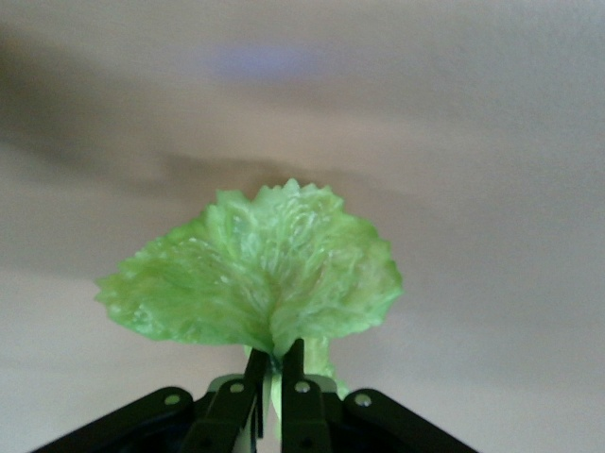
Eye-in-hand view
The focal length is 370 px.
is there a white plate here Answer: No
For this image, determine the depth of the green lettuce leaf located at 255,278. Answer null if you can't see it. Answer: The depth is 130 millimetres.
What's the depth of point 103,226 in this frame? Answer: It's roughly 160 millimetres from the lens.
